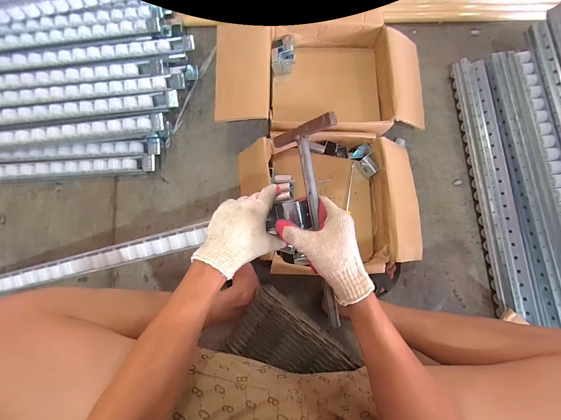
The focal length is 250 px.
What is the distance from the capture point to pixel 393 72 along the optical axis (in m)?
0.667

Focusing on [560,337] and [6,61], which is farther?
[6,61]

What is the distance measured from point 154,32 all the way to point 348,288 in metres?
0.851

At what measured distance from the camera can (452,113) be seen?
0.811m

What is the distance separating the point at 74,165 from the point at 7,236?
0.870ft

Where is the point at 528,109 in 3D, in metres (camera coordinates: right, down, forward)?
(0.710, -0.288, 0.721)

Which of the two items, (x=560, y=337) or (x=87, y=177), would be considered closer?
(x=560, y=337)

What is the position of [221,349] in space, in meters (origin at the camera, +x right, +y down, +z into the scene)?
(-0.108, 0.258, 0.467)

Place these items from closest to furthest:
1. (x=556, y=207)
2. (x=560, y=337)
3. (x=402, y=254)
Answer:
1. (x=560, y=337)
2. (x=402, y=254)
3. (x=556, y=207)

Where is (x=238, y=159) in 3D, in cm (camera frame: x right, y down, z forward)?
(-11.8, -14.4, 71.4)

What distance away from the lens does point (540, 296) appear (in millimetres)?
657

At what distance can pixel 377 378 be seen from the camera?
0.306 metres

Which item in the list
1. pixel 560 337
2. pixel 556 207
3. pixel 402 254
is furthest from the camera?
pixel 556 207

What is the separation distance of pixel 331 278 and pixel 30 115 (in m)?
0.829

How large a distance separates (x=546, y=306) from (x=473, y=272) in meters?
0.167

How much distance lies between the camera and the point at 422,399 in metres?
0.280

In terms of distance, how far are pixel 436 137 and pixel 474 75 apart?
0.250 meters

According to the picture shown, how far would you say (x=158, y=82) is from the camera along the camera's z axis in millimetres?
680

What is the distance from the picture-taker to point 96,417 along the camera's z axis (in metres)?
0.252

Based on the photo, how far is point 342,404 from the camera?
0.373m

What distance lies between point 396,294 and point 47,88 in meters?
1.074

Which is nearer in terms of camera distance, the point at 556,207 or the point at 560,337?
the point at 560,337

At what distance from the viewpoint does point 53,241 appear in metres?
0.667
